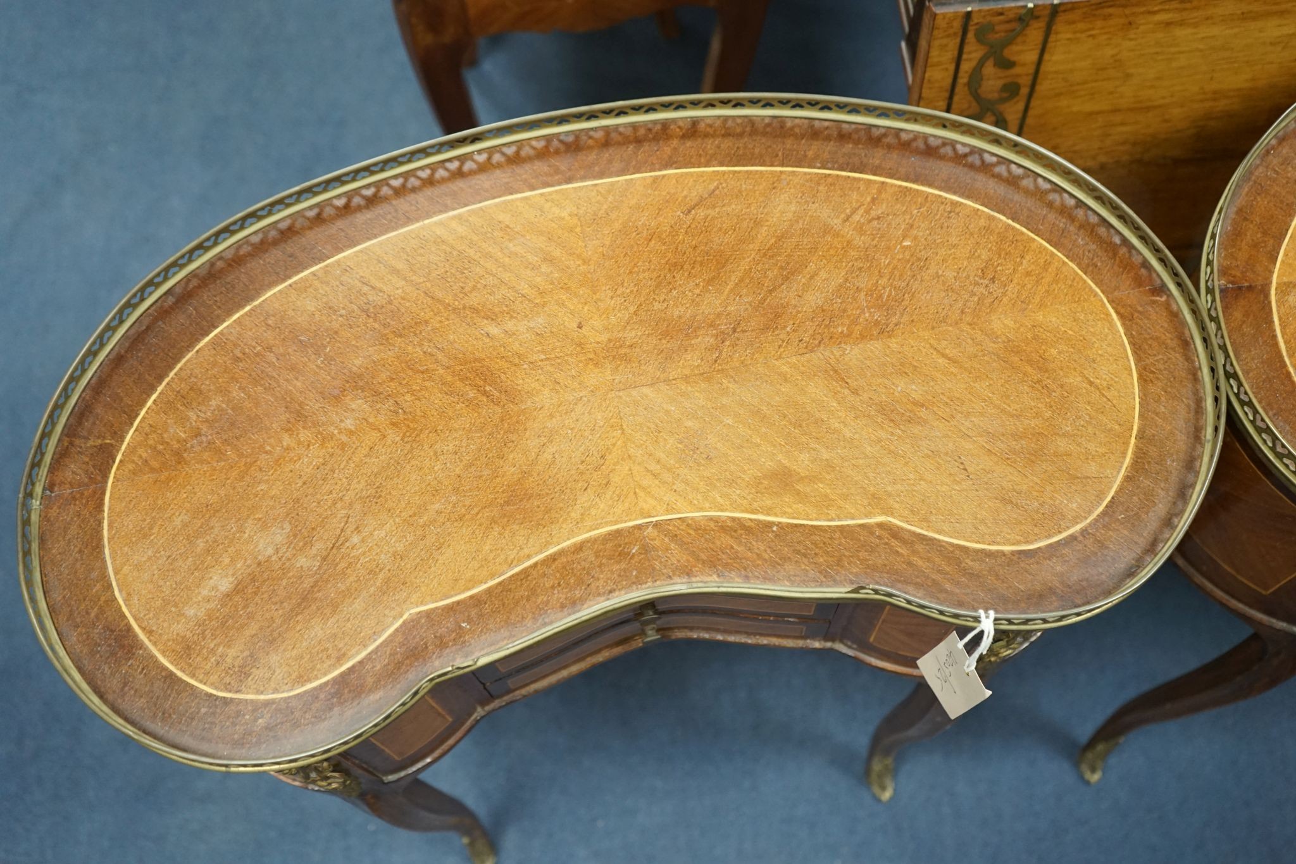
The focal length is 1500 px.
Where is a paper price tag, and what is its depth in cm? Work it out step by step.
Position in the image: (952, 676)
Edges: (937, 645), (967, 709)
Span in the image = √((967 - 937)² + (709 - 645)²) = 71 px
Real span ≈ 3.6 cm
Depth = focal length × real span / span in the image = 1500 × 3.6 / 71 = 76.1 cm
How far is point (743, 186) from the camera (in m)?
0.862
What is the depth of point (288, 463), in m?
0.799
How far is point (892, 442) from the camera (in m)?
0.786
